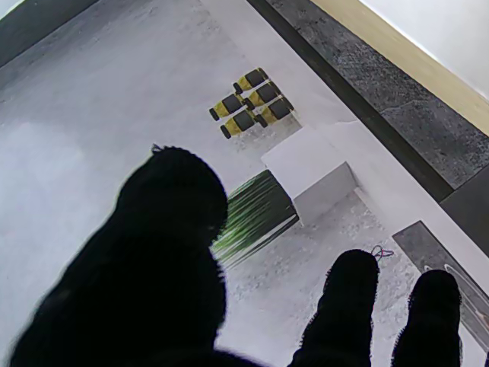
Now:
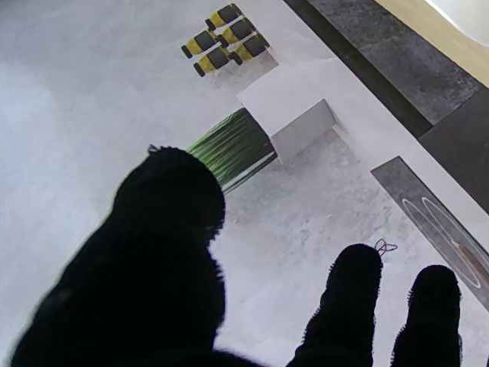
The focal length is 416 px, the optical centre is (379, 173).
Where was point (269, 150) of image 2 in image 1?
[291, 213]
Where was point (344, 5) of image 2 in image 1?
[366, 70]
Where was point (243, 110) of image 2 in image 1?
[267, 172]
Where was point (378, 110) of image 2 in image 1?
[399, 173]
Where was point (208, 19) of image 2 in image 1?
[236, 83]
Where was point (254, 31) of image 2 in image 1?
[279, 95]
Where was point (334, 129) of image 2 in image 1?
[355, 192]
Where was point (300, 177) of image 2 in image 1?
[320, 240]
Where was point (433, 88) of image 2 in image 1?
[453, 152]
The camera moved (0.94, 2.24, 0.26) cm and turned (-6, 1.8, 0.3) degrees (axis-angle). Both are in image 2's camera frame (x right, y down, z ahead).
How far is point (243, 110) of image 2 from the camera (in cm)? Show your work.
In image 1: (267, 172)
Lens distortion: small
With the camera's turn undone = (267, 172) rotated by (6, -1.8, -0.3) degrees = (252, 129)
Shift in y = 129 − 110 = 19 px
Pixels from centre = 129 − 173 = -44 px
Depth = (focal length × move down − pixels from centre × move ahead) ÷ shift = (416 × 2.24 − (-44) × 0.26) ÷ 19 = (931.84 − (-11.44)) ÷ 19 = 943.28 ÷ 19 = 49.6 cm
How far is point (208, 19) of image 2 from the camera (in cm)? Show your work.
In image 1: (236, 83)
Lens distortion: small
With the camera's turn undone = (236, 83) rotated by (6, -1.8, -0.3) degrees = (216, 36)
Shift in y = 36 − 19 = 17 px
Pixels from centre = 36 − 173 = -137 px
Depth = (focal length × move down − pixels from centre × move ahead) ÷ shift = (416 × 2.24 − (-137) × 0.26) ÷ 17 = (931.84 − (-35.62)) ÷ 17 = 967.46 ÷ 17 = 56.9 cm
